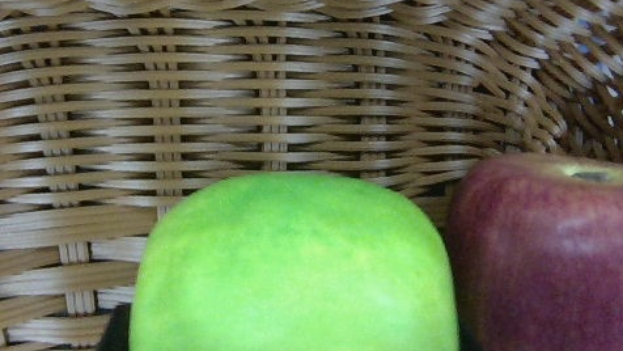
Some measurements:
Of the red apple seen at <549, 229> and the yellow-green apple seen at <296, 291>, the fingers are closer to the yellow-green apple.
